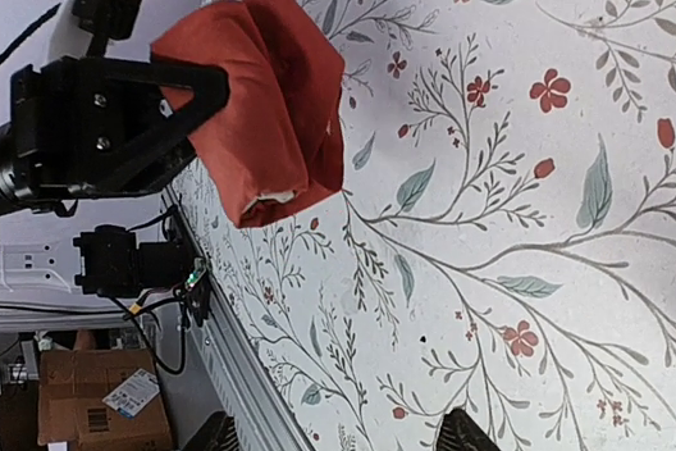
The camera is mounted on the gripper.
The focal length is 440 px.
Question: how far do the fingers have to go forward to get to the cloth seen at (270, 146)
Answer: 104 millimetres

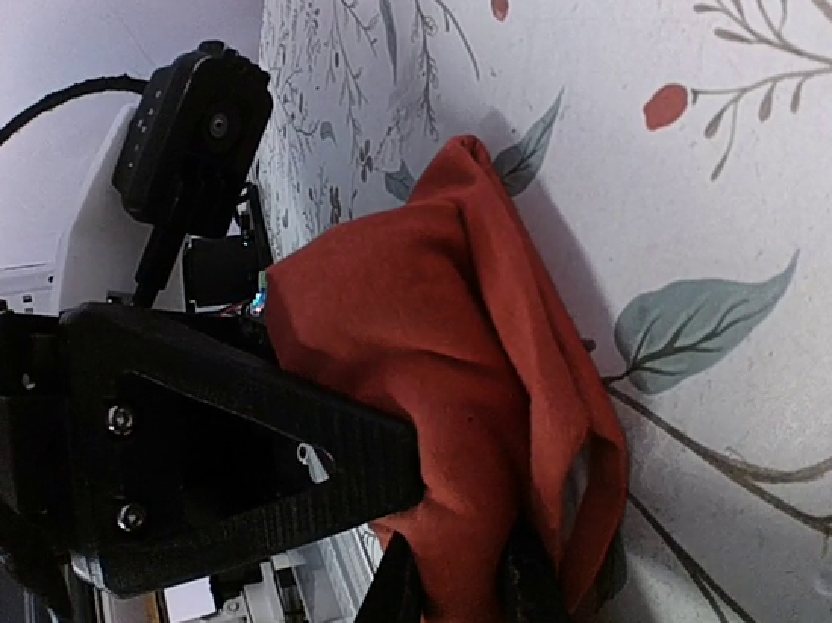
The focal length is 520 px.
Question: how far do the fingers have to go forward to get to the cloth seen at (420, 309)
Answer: 19 millimetres

